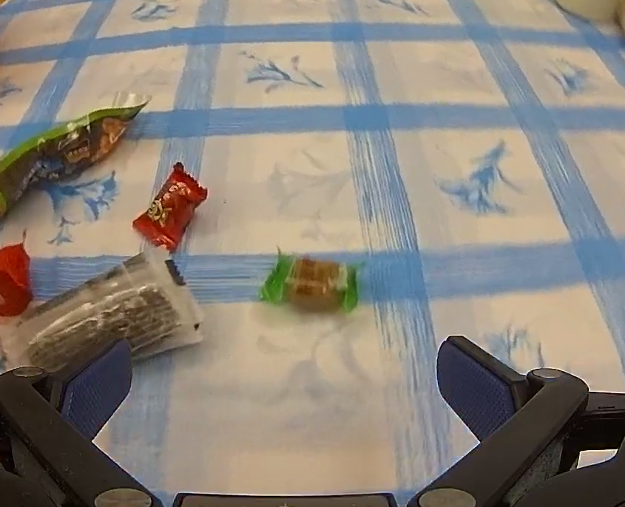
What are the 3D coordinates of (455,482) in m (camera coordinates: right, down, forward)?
(0.018, 0.029, 0.064)

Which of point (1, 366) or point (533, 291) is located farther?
point (533, 291)

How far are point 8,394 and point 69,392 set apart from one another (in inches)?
0.62

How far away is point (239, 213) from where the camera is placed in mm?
283

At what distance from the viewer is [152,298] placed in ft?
0.736

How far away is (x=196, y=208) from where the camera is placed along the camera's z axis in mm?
285

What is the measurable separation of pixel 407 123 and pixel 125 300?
0.665 feet

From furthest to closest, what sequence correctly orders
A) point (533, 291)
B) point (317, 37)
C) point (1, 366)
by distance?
point (317, 37), point (533, 291), point (1, 366)

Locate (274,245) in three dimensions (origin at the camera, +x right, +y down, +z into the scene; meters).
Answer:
(-0.018, -0.004, 0.270)

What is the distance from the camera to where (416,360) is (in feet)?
0.749

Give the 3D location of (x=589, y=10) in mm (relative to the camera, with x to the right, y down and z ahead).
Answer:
(265, -223, 439)

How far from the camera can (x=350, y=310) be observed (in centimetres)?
24.2

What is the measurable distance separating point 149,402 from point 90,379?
119mm

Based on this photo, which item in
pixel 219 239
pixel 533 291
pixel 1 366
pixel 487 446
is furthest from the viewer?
pixel 219 239

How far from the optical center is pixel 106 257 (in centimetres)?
26.4

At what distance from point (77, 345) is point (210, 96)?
20.5 cm

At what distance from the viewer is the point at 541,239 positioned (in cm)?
27.1

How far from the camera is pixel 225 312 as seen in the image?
0.800ft

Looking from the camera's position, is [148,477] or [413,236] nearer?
[148,477]

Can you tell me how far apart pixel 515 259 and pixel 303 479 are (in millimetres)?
147

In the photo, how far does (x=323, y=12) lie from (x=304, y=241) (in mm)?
255

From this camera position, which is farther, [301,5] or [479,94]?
[301,5]

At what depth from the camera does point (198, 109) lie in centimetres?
34.3
